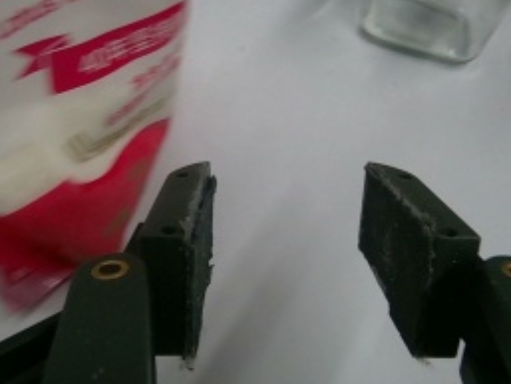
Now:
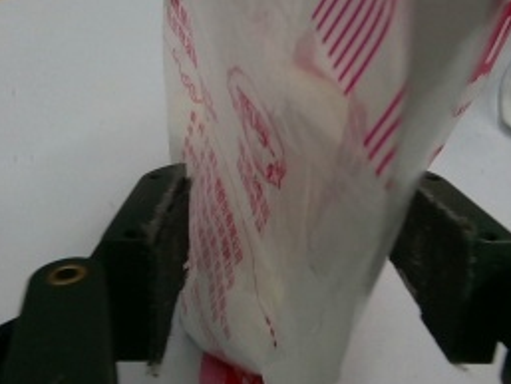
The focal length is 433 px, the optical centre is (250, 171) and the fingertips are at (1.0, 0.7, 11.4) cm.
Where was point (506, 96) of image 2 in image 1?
[371, 3]
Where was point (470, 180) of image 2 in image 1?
[316, 80]
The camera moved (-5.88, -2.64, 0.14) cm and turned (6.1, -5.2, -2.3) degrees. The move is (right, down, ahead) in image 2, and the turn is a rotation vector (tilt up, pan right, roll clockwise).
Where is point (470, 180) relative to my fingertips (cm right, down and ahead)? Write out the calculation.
Same point in image 1: (316, 80)
Lens distortion: small
With the camera's turn undone = (316, 80) rotated by (-6.1, 5.2, 2.3) degrees = (358, 130)
Shift in x = 358 - 470 = -112 px
Pixels from centre = 358 - 250 = 108 px
Depth = (focal length * move right - pixels from centre * move ahead) / shift = (433 * (-5.88) - 108 * 0.14) / (-112) = (-2546.04 - 15.12) / (-112) = -2561.16 / (-112) = 22.9 cm
Right of the camera = (x - centre x) * depth / focal length = (470 - 250) * 22.9 / 433 = 11.6 cm
Down from the camera = (y - centre y) * depth / focal length = (180 - 171) * 22.9 / 433 = 0.5 cm
From the fingertips = (right, down, depth) - fingertips = (11.6, 0.5, 22.9) - (1.0, 0.7, 11.4) = (10.6, -0.2, 11.5) cm
Between the fingers? no
